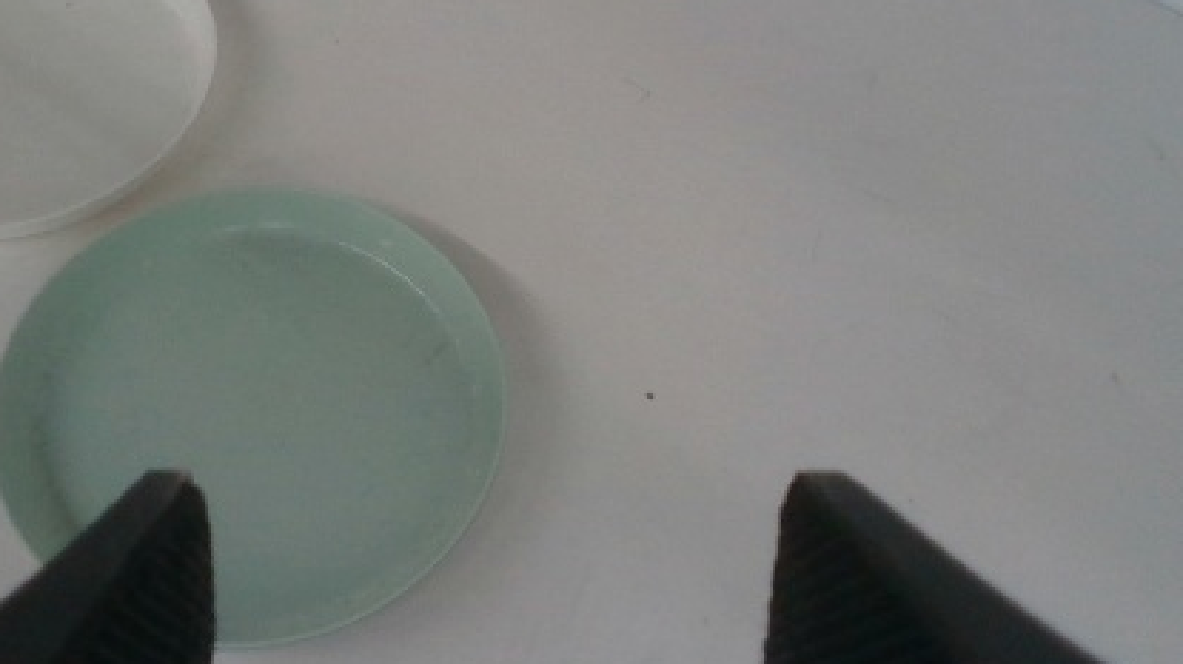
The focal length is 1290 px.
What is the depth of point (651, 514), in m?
0.465
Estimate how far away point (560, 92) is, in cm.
57.7
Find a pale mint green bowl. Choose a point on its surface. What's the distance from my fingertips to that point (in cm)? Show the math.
Where the fingertips would meet: pixel (491, 567), depth: about 11.9 cm
Pale mint green bowl: pixel (255, 346), depth: about 49.6 cm
Forward = object depth - fingertip depth = 49.6 - 11.9 = 37.7 cm
Right of the fingertips: about -6.8 cm
Down from the fingertips: about 1.7 cm
Straight-line distance = sqrt(forward^2 + right^2 + down^2) = sqrt(37.7^2 + (-6.8)^2 + 1.7^2) = 38.3 cm
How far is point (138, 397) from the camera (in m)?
0.481
